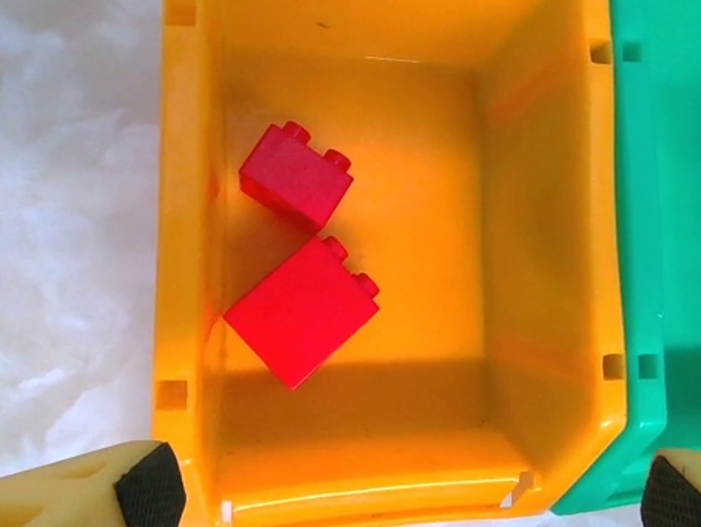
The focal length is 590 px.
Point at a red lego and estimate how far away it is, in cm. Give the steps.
Pixel: (307, 306)
Edge pixels: (257, 353), (347, 270)
Apparent size = √((347 - 257)² + (353 - 270)²) = 122 px
Real size ≈ 3.8 cm
Depth = focal length × real size / apparent size = 590 × 3.8 / 122 = 18.4 cm
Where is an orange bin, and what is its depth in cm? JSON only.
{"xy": [437, 47], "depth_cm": 21.6}
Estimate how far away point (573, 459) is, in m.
0.17
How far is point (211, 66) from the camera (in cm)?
14.9
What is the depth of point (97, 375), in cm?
19.9
